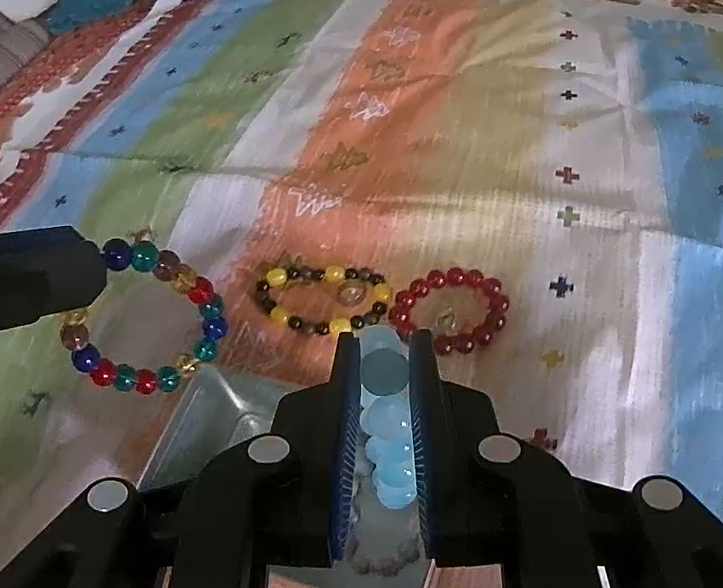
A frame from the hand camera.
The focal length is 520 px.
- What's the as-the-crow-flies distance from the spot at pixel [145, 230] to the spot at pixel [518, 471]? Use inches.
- approx. 15.7 inches
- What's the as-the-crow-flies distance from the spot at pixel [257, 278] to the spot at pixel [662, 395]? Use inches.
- approx. 11.2 inches
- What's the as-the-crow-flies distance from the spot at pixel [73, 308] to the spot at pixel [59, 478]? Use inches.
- approx. 9.0 inches
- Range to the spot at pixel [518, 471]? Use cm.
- approx. 7.6 centimetres
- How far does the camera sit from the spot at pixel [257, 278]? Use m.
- approx. 0.372 metres
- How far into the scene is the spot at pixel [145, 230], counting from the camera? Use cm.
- approx. 41.0 centimetres
